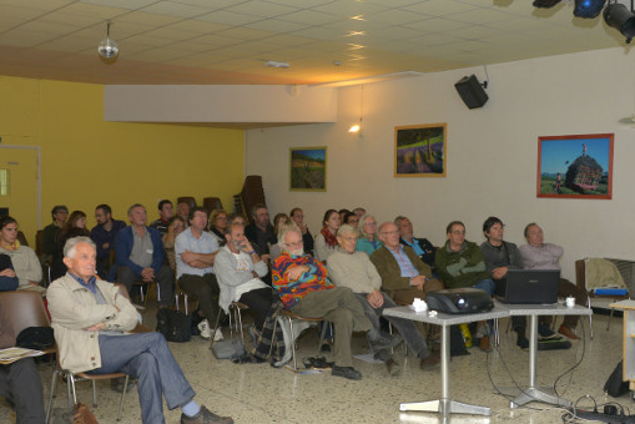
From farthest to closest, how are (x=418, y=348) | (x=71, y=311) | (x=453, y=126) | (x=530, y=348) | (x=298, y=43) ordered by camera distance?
(x=453, y=126), (x=298, y=43), (x=418, y=348), (x=530, y=348), (x=71, y=311)

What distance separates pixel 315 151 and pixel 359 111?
4.02 ft

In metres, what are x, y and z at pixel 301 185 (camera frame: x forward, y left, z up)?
(13.32, 0.27, 0.45)

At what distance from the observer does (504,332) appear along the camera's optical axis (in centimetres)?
809

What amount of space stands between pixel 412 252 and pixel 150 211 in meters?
6.59

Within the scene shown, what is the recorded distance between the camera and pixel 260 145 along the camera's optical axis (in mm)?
14094

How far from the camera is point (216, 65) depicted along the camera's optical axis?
10.3 meters

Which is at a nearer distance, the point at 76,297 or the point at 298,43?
the point at 76,297

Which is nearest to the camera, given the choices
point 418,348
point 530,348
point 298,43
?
point 530,348

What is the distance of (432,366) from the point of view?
6259mm

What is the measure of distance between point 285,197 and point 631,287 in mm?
6535

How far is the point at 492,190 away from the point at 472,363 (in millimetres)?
4125

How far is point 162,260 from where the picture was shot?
8220mm

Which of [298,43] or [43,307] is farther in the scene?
[298,43]

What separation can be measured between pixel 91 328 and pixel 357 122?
27.2 feet

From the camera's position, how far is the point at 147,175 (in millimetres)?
12996

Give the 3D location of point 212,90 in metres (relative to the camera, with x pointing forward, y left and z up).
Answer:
(12.40, 1.65, 1.92)

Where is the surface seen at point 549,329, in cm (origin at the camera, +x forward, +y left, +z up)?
(756, -227, -115)

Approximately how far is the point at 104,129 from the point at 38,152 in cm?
111

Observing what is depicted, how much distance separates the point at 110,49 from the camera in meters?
7.45

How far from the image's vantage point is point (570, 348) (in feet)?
23.5

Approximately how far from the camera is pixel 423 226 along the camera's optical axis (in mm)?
11170

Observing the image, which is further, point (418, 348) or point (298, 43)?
point (298, 43)
